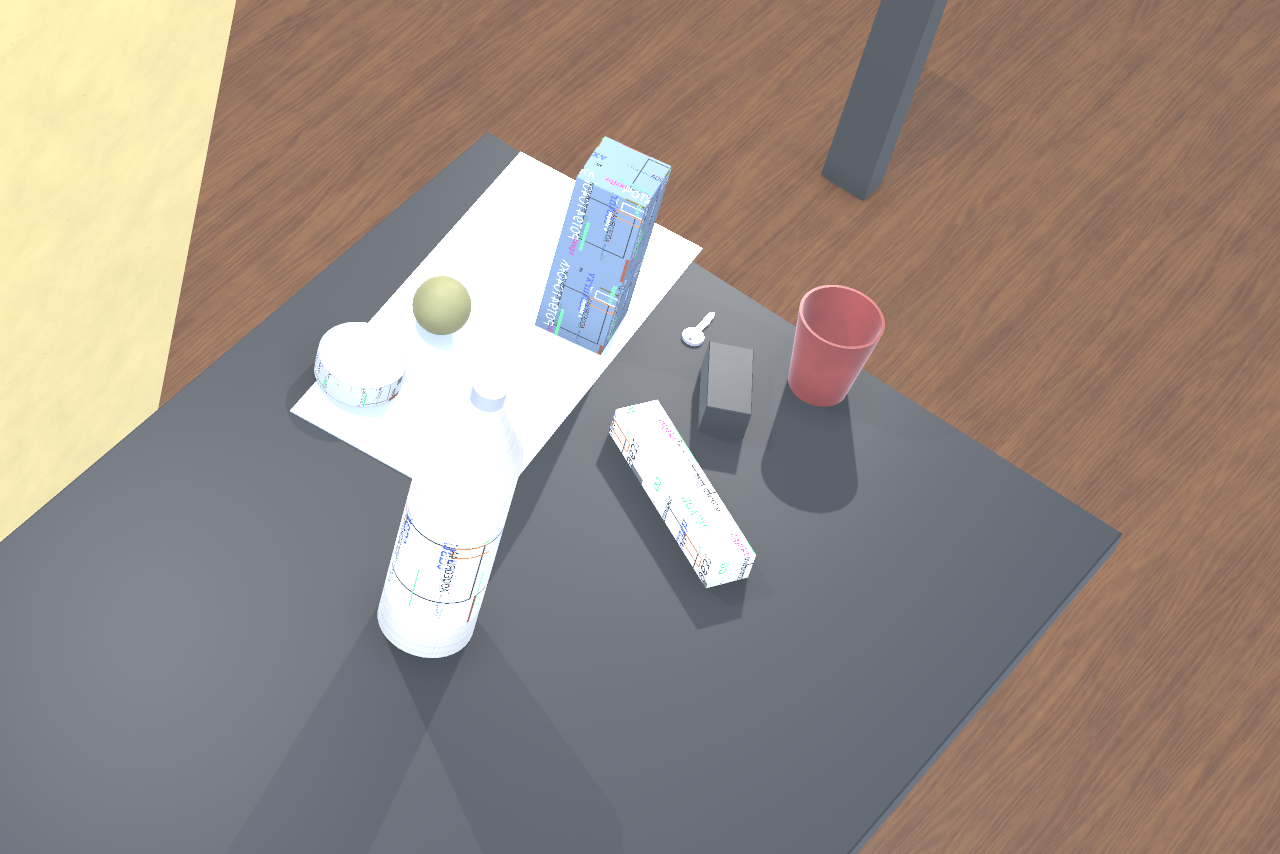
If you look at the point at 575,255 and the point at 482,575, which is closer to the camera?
the point at 482,575

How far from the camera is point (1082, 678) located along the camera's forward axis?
4.831 m

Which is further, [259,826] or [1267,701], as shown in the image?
[1267,701]

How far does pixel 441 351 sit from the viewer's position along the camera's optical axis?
3.810 metres

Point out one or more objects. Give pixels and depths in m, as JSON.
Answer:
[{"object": "cup", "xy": [832, 343], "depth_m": 3.796}, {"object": "ball", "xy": [441, 305], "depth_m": 3.783}]

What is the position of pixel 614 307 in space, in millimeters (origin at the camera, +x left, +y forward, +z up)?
(24, 3804, 114)

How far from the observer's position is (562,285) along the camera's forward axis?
3812mm

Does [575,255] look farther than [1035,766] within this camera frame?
No

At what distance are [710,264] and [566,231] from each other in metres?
1.425

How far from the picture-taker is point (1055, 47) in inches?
221.81

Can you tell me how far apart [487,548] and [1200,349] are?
6.637 ft

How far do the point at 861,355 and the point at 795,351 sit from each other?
0.229ft

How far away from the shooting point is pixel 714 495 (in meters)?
3.714

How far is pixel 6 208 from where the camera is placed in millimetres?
3960

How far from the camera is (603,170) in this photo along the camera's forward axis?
3.729 meters

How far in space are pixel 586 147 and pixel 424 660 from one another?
1.830m

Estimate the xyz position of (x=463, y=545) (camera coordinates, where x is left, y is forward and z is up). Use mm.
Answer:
(153, 3442, -102)

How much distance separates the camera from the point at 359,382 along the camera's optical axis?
3.712 m
